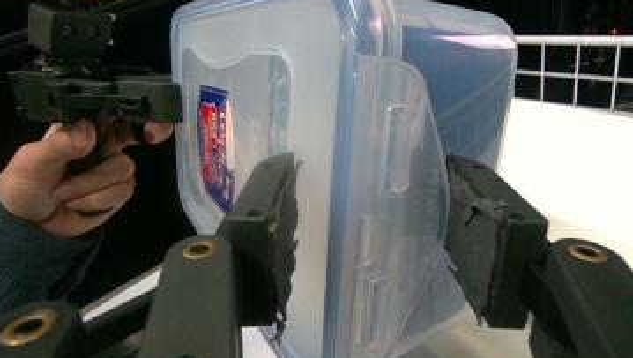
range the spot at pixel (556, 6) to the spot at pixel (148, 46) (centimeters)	115.1
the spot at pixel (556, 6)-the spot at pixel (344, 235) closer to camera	spot at pixel (344, 235)
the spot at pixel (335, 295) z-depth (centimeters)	9.2
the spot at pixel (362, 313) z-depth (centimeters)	9.5
